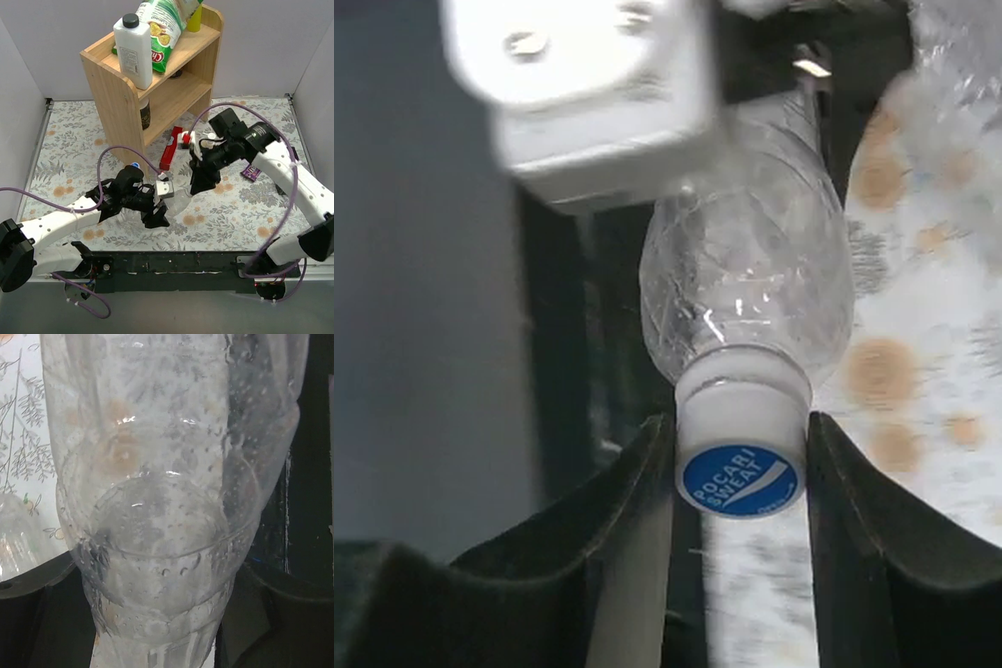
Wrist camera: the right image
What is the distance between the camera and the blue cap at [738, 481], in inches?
about 5.6 inches
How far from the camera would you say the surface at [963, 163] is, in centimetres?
about 33.9 centimetres
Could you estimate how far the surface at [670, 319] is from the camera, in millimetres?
about 178 millimetres
